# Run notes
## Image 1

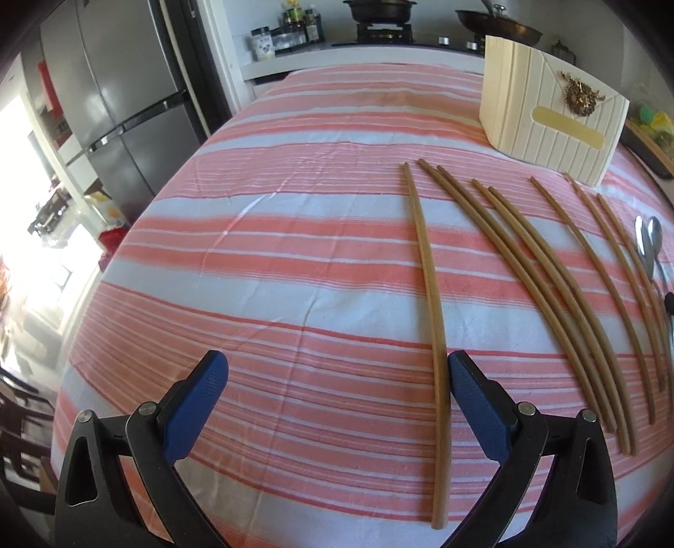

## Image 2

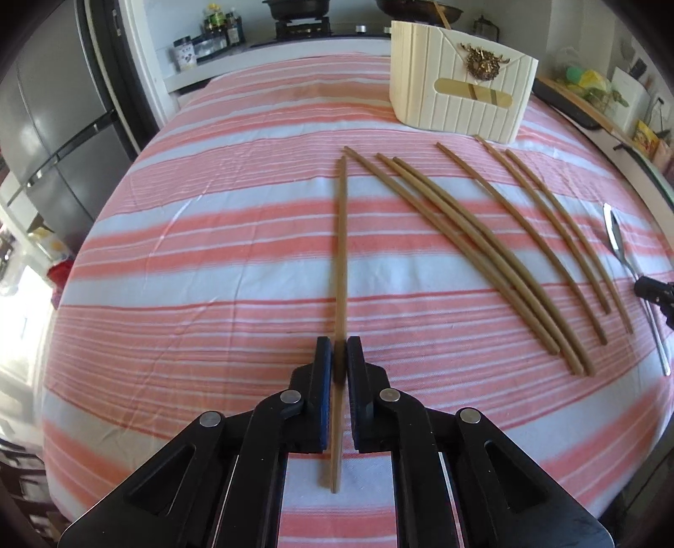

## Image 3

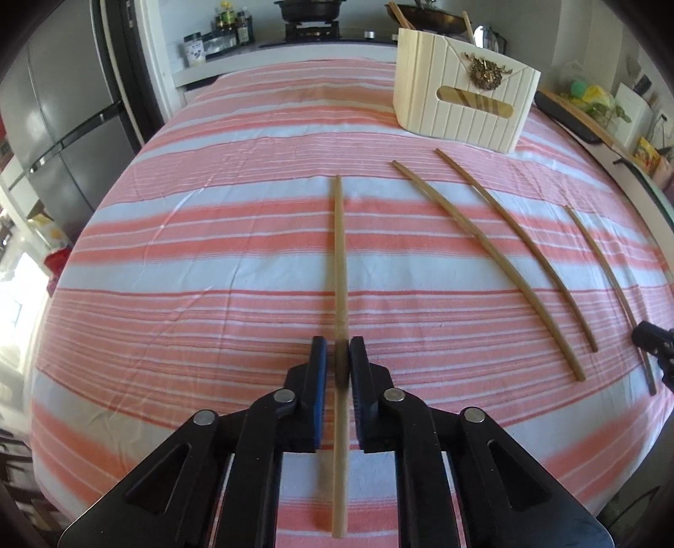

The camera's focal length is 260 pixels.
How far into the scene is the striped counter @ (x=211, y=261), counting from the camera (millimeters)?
155
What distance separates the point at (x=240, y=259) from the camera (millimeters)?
156
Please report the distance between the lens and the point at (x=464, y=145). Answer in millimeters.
244
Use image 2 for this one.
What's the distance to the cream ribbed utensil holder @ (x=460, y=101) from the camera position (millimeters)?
206
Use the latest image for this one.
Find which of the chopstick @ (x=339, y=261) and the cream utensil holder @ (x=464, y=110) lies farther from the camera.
cream utensil holder
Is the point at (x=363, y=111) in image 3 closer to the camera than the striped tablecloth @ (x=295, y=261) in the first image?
No
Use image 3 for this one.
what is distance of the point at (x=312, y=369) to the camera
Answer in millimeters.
89
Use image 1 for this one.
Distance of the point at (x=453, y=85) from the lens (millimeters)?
353
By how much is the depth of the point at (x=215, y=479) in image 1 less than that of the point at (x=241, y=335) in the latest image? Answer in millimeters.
44
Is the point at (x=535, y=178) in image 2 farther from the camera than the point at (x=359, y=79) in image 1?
No
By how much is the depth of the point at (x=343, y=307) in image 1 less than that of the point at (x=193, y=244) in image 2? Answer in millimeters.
35
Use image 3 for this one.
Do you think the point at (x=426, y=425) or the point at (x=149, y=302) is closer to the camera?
point at (x=426, y=425)
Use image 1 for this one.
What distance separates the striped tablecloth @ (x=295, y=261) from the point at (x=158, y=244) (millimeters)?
132
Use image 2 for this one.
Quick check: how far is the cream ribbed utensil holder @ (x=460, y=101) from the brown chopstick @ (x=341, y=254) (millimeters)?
221
